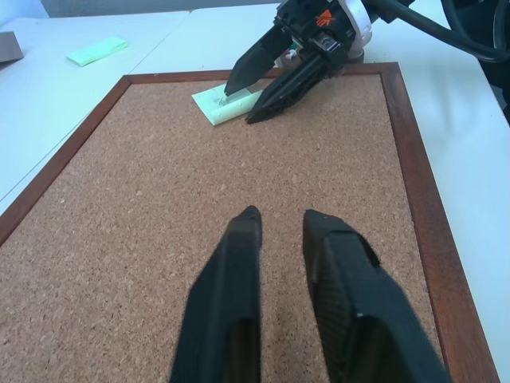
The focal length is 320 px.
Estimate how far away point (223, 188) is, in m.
0.215
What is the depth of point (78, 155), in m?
0.263
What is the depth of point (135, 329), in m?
0.156
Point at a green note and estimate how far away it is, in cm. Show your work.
Position in the image: (103, 48)
Endpoints: (72, 61), (123, 40)
Span in the image = sqrt((123 - 72)^2 + (61 - 40)^2) = 55 px
Real span: about 8.3 cm
Depth = focal length * real span / span in the image = 320 * 8.3 / 55 = 48.3 cm
